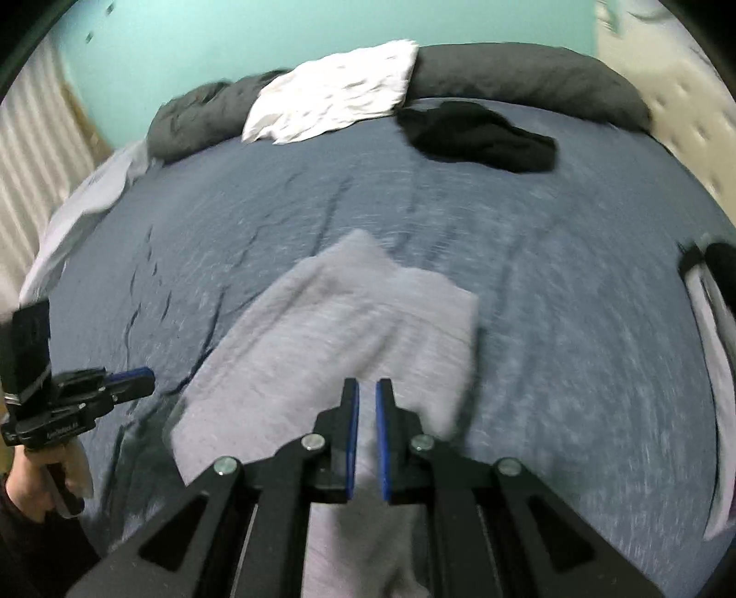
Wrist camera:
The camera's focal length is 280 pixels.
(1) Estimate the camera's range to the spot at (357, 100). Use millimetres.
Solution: It's roughly 595 mm from the lens.
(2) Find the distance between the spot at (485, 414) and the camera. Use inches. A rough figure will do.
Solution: I'd say 8 in.
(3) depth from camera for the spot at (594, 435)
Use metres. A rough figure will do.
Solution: It's 0.16 m away.
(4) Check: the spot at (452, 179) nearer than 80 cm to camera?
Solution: yes
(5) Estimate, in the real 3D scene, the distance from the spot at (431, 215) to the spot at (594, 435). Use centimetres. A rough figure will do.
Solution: Roughly 31 cm.
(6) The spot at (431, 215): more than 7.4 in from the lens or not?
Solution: yes
